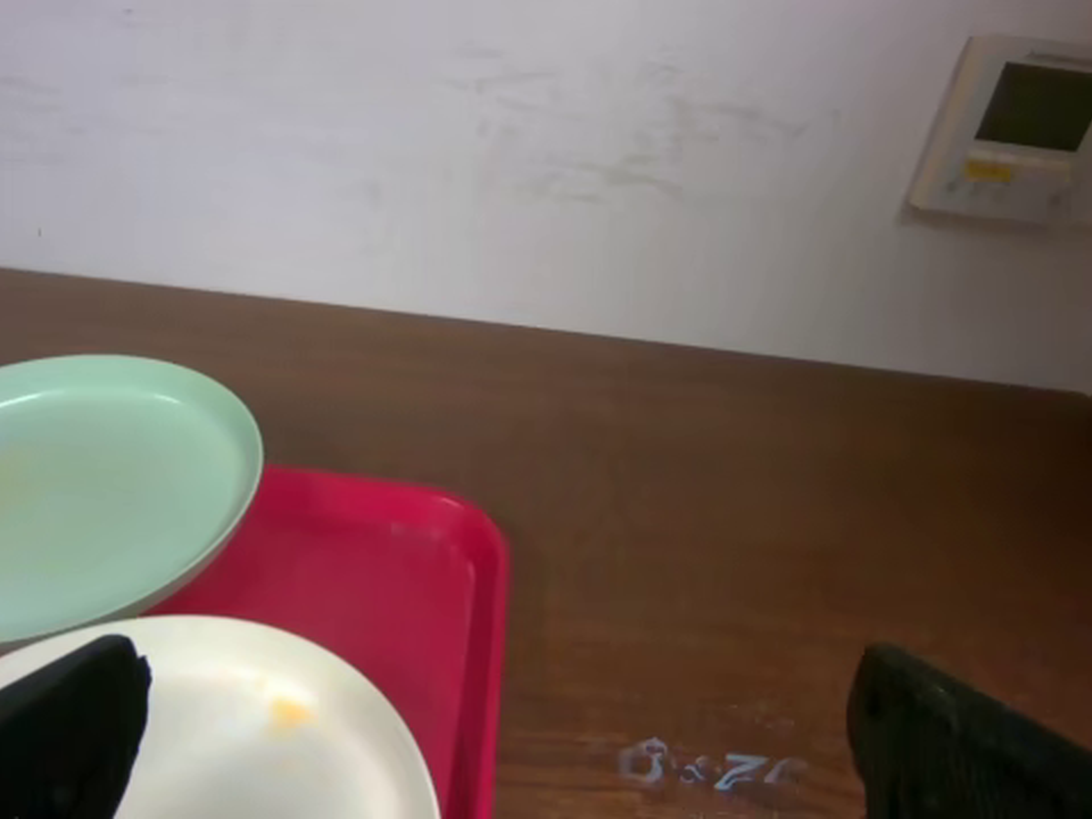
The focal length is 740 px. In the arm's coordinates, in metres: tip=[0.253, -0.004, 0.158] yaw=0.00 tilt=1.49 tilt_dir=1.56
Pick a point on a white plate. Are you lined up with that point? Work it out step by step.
White plate: at (249, 706)
Spot straight below the gripper: below the picture
Offset right in the picture ≈ -0.072 m
Offset up in the picture ≈ 0.115 m
Picture right, in the arm's axes = (cos(yaw), sin(yaw)) = (cos(0.00), sin(0.00)) = (1.000, 0.000)
Picture up, in the arm's axes = (-sin(yaw), cos(yaw)) = (0.000, 1.000)
Move = offset right × picture right + offset up × picture up = -0.072 × (1.000, 0.000) + 0.115 × (0.000, 1.000) = (-0.072, 0.115) m
Target = tip + move = (0.253, -0.004) + (-0.072, 0.115) = (0.181, 0.111) m
Distance to move = √((-0.072)² + 0.115²) = 0.136 m
Lined up (within 0.02 m)? 0.136 ≥ 0.02, so no
